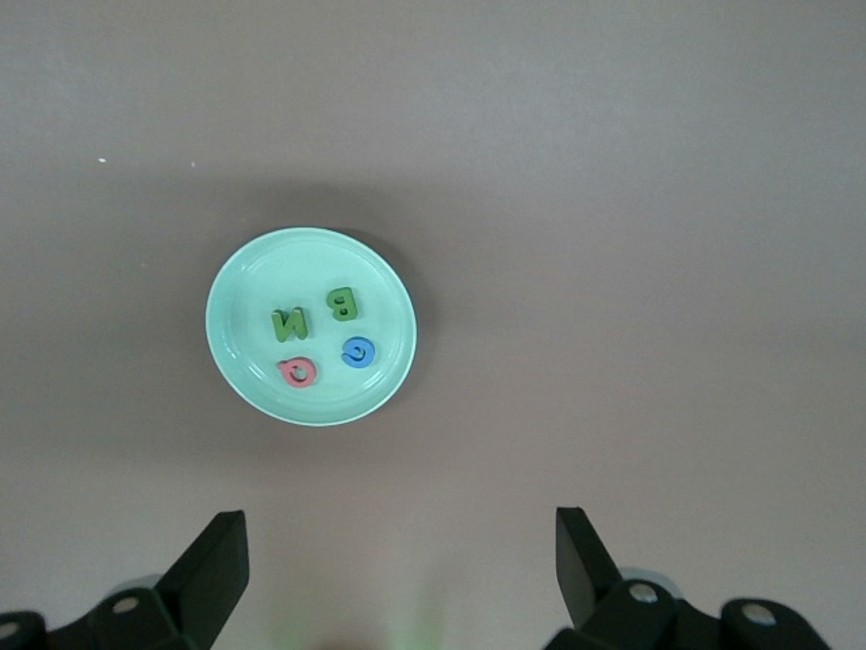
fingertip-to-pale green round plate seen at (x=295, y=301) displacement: Left: 12.2 cm, up: 4.5 cm and forward: 35.1 cm
